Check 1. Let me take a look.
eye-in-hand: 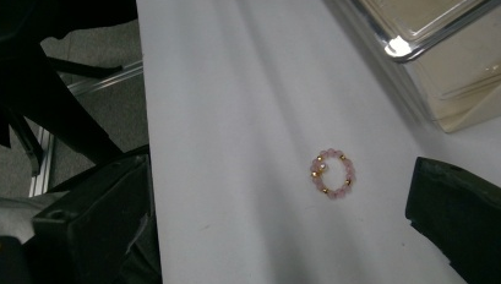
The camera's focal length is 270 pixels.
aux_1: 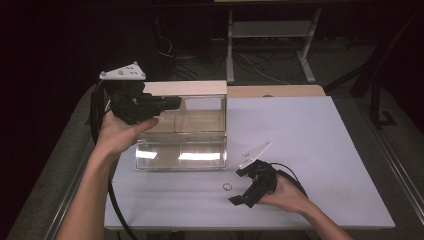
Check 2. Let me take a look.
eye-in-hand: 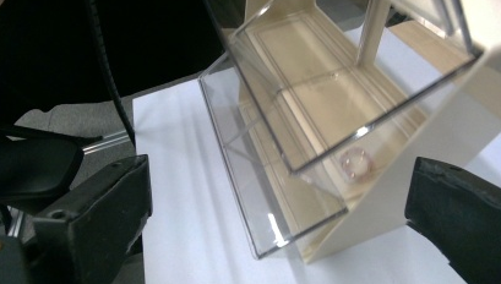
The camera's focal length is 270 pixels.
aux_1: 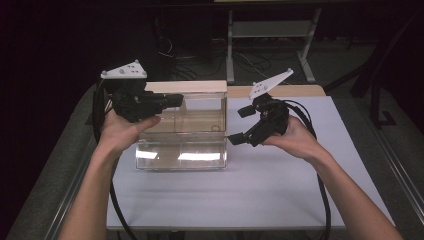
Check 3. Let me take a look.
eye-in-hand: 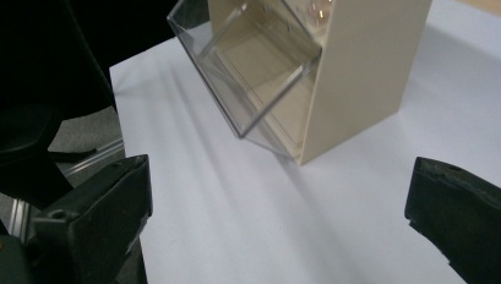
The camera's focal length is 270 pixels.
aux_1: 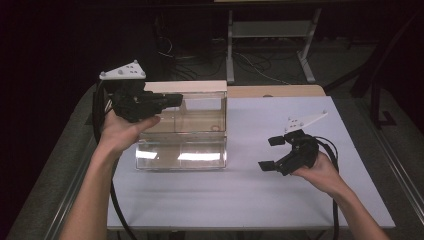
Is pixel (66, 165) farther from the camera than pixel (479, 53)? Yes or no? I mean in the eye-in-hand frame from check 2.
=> Yes.
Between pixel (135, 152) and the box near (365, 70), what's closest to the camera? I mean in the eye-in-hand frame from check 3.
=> Between the box near (365, 70) and pixel (135, 152), the nearer to the camera turns out to be the box near (365, 70).
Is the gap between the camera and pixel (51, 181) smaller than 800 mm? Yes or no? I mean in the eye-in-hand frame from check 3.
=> Yes.
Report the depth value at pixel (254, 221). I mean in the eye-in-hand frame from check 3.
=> Looking through the camera, pixel (254, 221) is about 255 mm away.
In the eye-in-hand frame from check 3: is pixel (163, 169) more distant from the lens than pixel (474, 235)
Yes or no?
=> Yes.
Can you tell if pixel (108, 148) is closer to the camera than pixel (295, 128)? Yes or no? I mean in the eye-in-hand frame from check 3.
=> No.
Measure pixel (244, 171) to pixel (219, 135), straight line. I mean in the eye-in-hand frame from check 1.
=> The direct distance between pixel (244, 171) and pixel (219, 135) works out to 34 mm.
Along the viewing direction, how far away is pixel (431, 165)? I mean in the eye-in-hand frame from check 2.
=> The depth of pixel (431, 165) is 73 mm.
